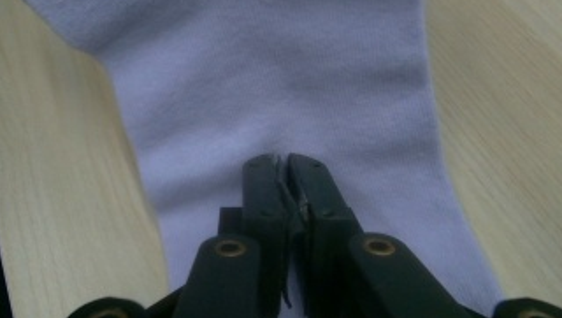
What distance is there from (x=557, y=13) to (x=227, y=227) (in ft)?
0.465

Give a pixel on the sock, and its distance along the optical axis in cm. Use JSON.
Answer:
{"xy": [269, 55], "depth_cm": 12.5}

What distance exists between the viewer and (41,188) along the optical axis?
0.119 meters

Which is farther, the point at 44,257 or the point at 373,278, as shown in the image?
the point at 44,257

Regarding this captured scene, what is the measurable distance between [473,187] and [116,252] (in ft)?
0.360

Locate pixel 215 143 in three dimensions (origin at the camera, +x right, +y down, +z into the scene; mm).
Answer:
(-18, -4, 105)

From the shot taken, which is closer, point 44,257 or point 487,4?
point 44,257

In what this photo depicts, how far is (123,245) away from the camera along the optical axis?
0.113 meters

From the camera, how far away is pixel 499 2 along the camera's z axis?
0.145 meters

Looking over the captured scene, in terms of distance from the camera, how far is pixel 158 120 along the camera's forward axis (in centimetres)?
11.6

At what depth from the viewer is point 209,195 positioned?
99 millimetres

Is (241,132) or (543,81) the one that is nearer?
(241,132)

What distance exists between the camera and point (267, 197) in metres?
0.079

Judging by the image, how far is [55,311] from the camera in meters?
0.106

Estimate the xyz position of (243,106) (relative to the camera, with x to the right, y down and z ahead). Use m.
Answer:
(-0.011, -0.016, 0.112)

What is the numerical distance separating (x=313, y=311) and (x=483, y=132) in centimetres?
8.6

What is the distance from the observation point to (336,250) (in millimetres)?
74

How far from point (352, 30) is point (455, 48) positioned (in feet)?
0.136
